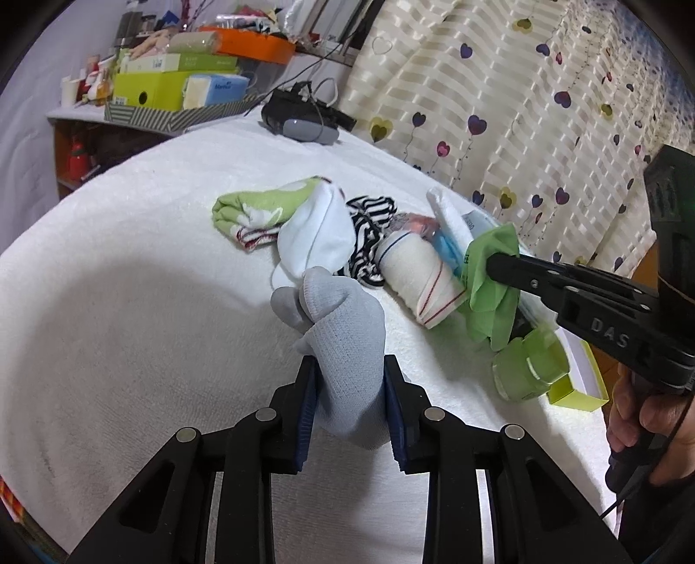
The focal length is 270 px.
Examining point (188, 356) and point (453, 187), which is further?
point (453, 187)

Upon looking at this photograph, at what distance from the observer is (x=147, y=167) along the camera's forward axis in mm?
202

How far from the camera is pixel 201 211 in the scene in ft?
0.633

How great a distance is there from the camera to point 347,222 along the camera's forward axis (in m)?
0.173

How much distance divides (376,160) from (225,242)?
414mm

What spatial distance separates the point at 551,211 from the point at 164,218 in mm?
1098

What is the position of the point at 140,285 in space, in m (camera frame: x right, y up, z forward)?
(-0.126, 0.005, 0.128)

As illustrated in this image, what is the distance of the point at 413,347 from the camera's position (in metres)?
0.189

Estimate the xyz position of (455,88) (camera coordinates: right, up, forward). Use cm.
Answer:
(30.0, 57.1, 53.2)

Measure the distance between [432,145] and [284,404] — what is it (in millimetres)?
789

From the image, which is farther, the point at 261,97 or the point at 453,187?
the point at 453,187

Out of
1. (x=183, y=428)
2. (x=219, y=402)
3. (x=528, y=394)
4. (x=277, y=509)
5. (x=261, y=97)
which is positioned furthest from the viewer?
(x=261, y=97)

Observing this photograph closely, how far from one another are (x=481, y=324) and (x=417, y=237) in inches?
3.28

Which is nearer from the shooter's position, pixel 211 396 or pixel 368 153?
pixel 211 396

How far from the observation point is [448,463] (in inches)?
2.16

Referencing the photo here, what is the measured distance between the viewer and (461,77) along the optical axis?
1.658ft

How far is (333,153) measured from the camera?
1.390ft

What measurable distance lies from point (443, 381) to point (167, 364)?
0.176 m

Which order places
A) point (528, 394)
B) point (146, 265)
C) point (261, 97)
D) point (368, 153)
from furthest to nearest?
point (261, 97), point (368, 153), point (528, 394), point (146, 265)

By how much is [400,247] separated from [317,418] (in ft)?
0.446

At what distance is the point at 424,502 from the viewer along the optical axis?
0.111 metres

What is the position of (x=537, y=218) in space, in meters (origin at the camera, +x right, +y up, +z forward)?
(0.675, 0.269, 0.749)

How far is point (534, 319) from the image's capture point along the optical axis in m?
0.197
